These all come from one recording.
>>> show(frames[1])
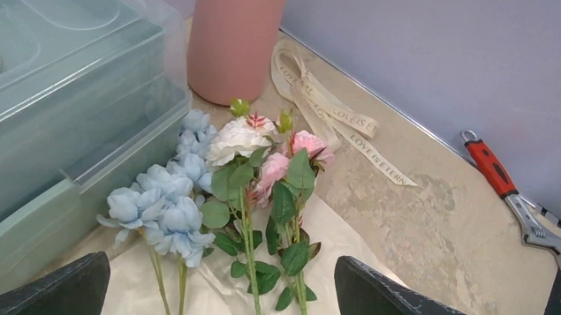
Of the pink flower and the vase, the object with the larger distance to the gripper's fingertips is the vase.
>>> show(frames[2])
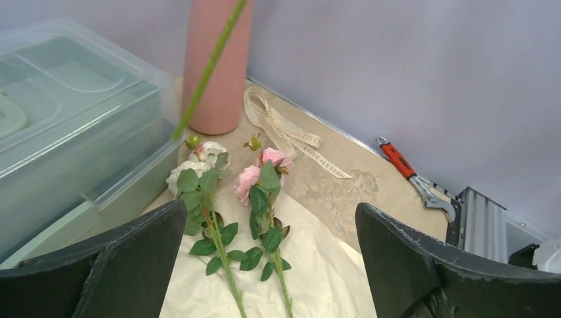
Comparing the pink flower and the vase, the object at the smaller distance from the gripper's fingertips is the pink flower.
